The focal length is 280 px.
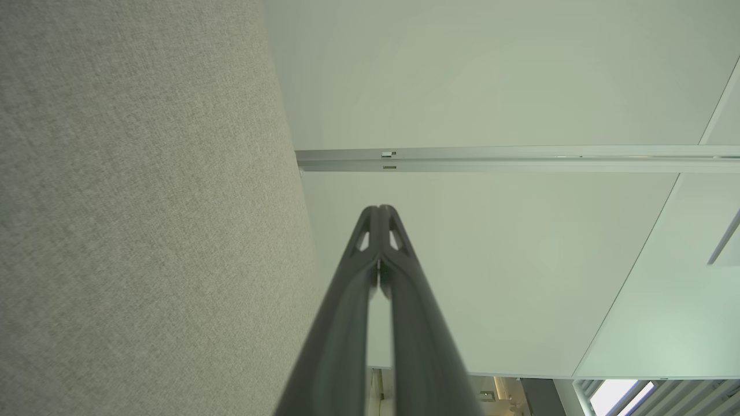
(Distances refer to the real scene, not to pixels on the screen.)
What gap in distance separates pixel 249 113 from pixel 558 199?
2.211 feet

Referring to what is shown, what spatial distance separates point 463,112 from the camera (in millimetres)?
576

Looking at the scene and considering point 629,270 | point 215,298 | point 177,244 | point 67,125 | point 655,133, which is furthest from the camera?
point 629,270

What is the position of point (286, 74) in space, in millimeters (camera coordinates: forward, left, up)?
(587, 173, 264)

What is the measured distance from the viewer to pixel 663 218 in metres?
0.641

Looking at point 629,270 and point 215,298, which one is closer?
point 215,298

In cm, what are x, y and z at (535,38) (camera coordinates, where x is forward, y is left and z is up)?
(48.6, -29.1, 28.7)

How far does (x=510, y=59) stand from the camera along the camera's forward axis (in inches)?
20.07

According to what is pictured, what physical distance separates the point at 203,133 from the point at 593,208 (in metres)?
0.783

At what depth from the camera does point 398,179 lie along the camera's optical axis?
2.240 feet

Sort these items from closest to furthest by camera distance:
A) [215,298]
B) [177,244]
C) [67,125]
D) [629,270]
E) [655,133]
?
[67,125], [177,244], [215,298], [655,133], [629,270]

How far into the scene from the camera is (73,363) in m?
0.124

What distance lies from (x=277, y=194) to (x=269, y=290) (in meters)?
0.109

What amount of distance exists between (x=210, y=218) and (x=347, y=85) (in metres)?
0.444

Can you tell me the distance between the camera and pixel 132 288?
0.155 metres

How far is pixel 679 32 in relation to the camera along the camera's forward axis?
0.444m

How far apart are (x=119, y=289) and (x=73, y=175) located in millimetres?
64

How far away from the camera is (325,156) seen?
0.682 m

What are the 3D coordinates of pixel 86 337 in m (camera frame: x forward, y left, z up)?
(0.130, 0.138, -0.067)

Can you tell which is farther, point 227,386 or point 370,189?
point 370,189

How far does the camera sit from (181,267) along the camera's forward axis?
19.1 cm

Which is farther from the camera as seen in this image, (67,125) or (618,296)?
(618,296)

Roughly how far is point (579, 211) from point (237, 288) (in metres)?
0.734
